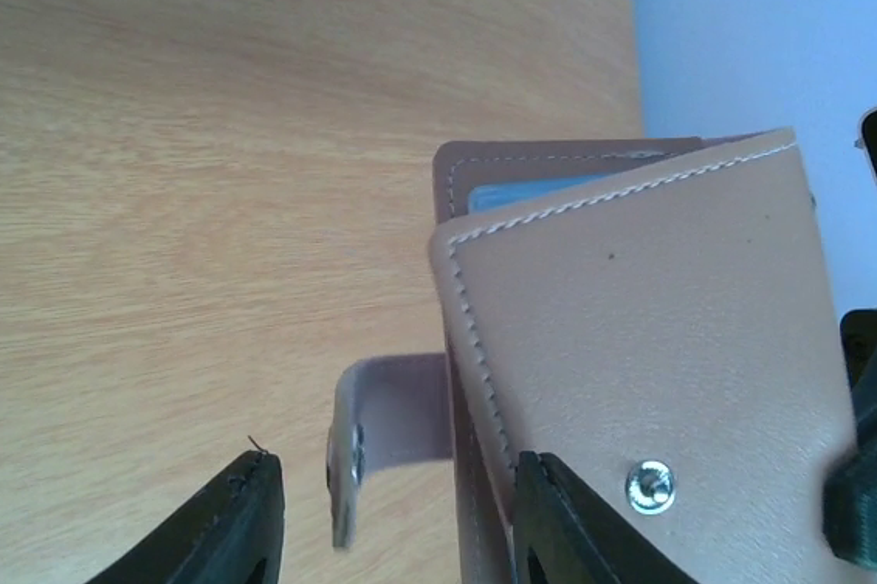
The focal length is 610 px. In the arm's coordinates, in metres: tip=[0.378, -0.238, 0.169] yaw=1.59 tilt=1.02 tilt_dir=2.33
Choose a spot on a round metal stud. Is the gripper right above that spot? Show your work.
Round metal stud: pixel (650, 479)
Where the gripper would land: (26, 418)
Gap right in the image ≈ 0.030 m
Gap up in the image ≈ 0.000 m
Image right, in the arm's axes = (cos(yaw), sin(yaw)) = (cos(1.59), sin(1.59)) = (-0.019, 1.000)
Image up, in the arm's axes = (-sin(yaw), cos(yaw)) = (-1.000, -0.019)
Move = gap right × image right + gap up × image up = 0.030 × (-0.019, 1.000) + 0.000 × (-1.000, -0.019) = (-0.001, 0.030) m
Target = tip + move = (0.378, -0.238) + (-0.001, 0.030) = (0.377, -0.208) m
Distance to move = √((-0.001)² + 0.030²) = 0.030 m
Lined up (within 0.02 m)? 0.030 ≥ 0.02, so no
